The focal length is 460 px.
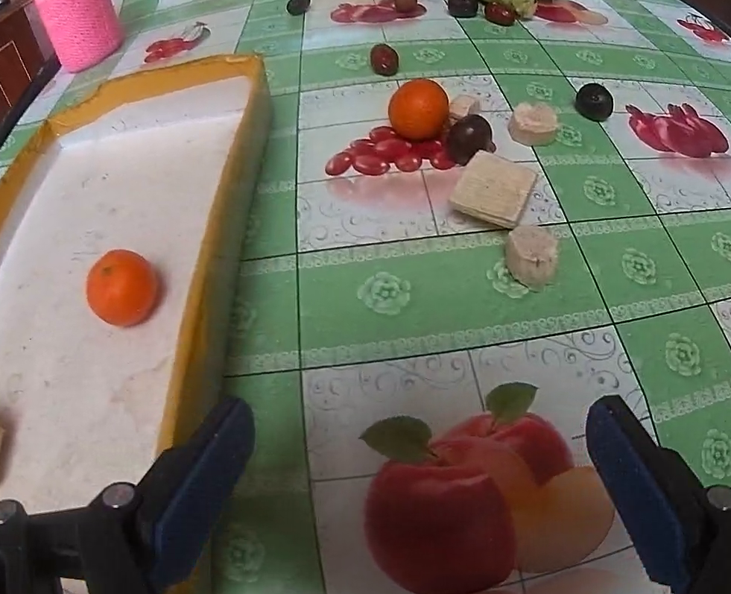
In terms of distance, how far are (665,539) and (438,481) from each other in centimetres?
9.8

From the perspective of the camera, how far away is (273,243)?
8.61 inches

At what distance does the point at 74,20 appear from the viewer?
0.321m

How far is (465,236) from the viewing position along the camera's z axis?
8.34 inches

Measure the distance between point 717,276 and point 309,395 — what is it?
0.686 feet

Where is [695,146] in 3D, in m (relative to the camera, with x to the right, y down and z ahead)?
(0.223, -0.102, 0.240)

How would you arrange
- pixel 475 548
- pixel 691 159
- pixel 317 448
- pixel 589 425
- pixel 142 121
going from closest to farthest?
pixel 589 425
pixel 475 548
pixel 317 448
pixel 691 159
pixel 142 121

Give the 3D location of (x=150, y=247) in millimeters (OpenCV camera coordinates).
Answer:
(-114, -25, 223)

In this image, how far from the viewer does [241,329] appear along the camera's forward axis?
19.4 cm

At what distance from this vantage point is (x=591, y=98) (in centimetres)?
24.5

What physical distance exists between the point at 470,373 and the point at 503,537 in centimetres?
6.5

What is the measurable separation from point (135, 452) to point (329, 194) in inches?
6.10

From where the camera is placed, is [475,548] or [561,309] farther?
[561,309]

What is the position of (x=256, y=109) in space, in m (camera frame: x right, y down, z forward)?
(-0.059, -0.097, 0.222)

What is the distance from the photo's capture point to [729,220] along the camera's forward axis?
20.5 cm

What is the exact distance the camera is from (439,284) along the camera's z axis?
0.199 m

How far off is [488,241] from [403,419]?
94 millimetres

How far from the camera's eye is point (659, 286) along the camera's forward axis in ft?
0.613

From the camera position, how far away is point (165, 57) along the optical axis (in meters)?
0.351

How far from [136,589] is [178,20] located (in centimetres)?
51.7

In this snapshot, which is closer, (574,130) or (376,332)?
(376,332)

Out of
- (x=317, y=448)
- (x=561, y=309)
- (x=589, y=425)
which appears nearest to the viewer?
(x=589, y=425)

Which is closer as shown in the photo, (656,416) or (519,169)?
(656,416)
